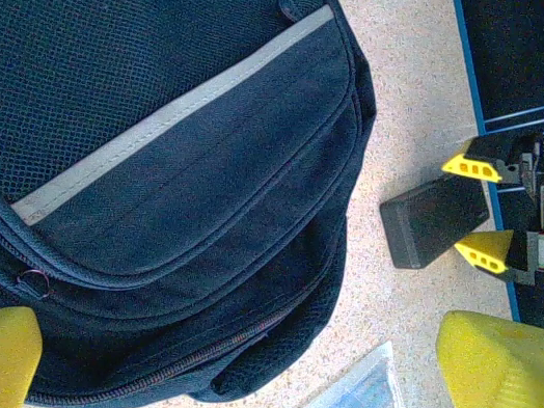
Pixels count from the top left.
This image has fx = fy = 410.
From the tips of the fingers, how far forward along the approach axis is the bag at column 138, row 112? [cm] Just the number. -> 9.6
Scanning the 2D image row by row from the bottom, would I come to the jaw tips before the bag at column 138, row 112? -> yes
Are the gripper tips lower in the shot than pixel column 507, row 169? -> yes
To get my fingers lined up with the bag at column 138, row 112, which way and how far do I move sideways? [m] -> 0.042 to the left
